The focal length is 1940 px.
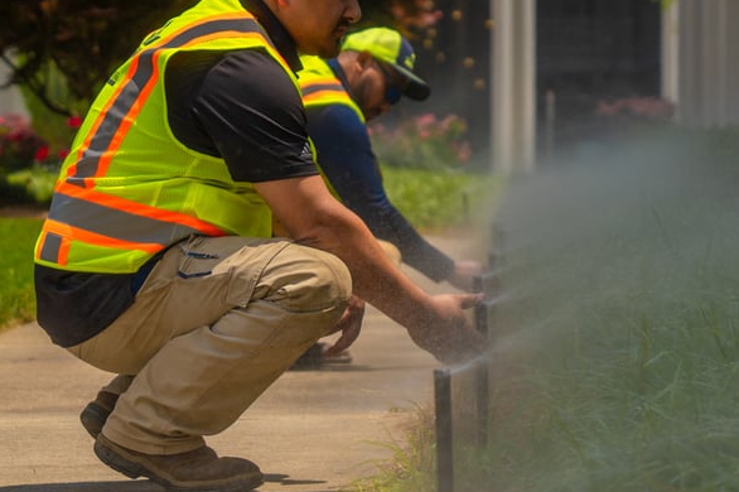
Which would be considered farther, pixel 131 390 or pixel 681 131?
pixel 681 131

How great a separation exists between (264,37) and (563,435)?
1.35 meters

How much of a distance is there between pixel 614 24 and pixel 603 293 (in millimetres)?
32673

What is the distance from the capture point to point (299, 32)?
17.8ft

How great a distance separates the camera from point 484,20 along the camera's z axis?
38168 mm

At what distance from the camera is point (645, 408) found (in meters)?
4.50

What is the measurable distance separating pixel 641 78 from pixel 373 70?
32.3 metres

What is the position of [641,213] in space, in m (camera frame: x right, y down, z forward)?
(1.33, -0.16, 9.43)

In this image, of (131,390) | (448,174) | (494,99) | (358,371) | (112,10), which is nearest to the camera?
(131,390)

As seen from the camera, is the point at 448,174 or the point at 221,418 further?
the point at 448,174

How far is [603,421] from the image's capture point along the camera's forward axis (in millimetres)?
4574

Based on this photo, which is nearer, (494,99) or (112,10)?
(112,10)

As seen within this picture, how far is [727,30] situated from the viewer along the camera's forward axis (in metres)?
18.3

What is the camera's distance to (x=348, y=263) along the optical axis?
518 cm

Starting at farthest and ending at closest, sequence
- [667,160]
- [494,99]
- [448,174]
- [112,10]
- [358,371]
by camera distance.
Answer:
[494,99]
[448,174]
[112,10]
[667,160]
[358,371]

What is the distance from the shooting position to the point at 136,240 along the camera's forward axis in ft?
17.3

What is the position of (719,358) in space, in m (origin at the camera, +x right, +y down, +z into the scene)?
(0.90, 0.29, 4.96)

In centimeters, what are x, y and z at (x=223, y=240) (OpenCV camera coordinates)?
(-39, -2, 524)

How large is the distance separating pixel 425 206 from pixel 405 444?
1298cm

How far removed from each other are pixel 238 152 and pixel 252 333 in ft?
1.58

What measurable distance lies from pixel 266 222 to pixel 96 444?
77cm

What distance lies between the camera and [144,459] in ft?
17.3

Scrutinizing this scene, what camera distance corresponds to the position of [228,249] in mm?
5200
